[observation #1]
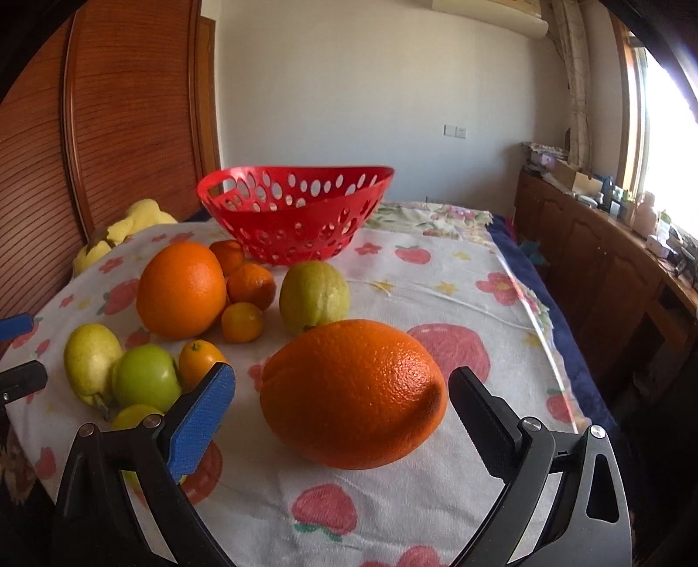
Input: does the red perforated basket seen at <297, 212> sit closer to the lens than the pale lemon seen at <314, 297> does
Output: no
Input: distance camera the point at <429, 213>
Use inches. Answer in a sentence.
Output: Its depth is about 47.8 in.
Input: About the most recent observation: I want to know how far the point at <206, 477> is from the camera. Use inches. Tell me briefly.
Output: 4.5 in, roughly.
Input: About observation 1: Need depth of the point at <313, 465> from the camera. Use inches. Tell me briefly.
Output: 5.1 in.
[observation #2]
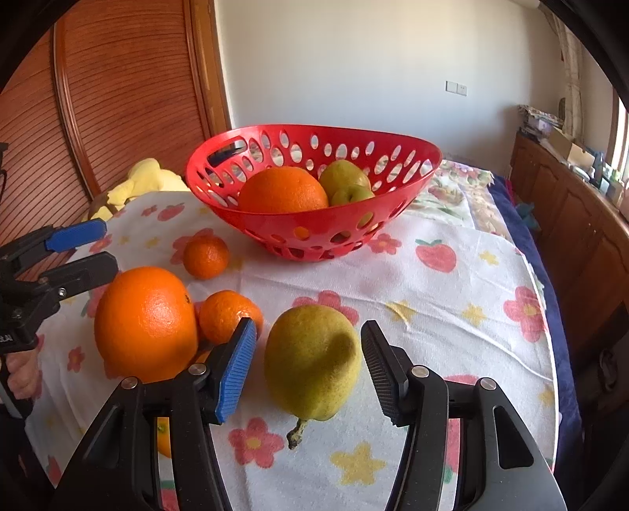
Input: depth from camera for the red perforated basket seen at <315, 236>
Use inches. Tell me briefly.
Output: About 6.4 in.
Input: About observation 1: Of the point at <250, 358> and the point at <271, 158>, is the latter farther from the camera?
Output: yes
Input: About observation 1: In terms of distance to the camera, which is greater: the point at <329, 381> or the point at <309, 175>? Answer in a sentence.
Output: My answer is the point at <309, 175>.
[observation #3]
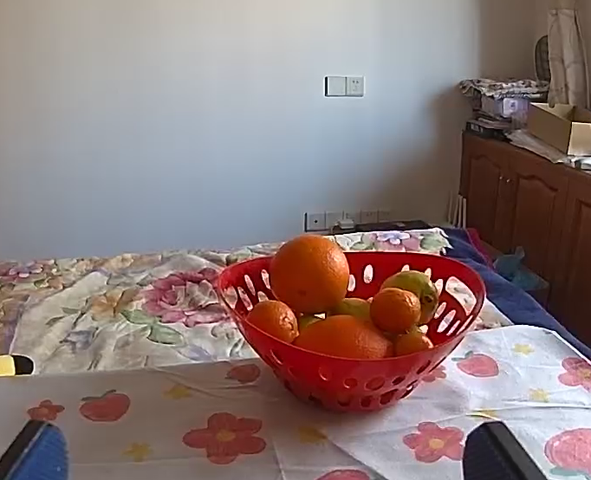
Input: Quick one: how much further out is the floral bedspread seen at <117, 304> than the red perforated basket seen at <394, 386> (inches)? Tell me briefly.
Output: About 31.9 in further away.
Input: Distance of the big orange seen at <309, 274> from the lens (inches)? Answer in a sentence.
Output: The depth is 19.7 in.
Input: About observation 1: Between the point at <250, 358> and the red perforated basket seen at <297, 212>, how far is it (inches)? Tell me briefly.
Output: Close to 5.2 in.
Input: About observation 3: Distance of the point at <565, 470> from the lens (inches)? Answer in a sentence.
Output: It's about 14.5 in away.
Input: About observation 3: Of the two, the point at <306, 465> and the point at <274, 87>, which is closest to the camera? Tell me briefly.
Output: The point at <306, 465>.
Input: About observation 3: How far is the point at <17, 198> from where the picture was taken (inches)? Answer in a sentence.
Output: That's 80.2 in.
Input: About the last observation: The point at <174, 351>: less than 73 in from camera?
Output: yes
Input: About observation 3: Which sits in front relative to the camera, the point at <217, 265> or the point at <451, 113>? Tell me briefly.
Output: Looks like the point at <217, 265>.
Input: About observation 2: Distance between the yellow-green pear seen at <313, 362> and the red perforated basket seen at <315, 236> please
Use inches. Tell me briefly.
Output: About 3.3 in apart.
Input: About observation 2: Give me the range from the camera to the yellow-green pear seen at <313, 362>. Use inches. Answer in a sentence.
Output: I'd estimate 4.3 in.
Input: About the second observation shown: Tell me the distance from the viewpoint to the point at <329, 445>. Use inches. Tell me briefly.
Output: 4.6 in from the camera.
